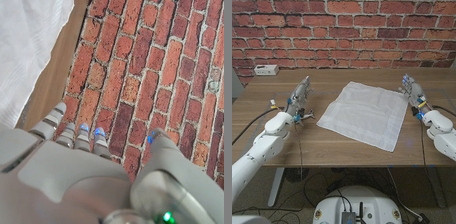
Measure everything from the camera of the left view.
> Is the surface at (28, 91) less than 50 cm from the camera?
yes
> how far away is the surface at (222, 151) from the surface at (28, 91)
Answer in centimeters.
approx 74.0 cm
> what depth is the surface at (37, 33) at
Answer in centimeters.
The surface at (37, 33) sits about 21.0 cm away.
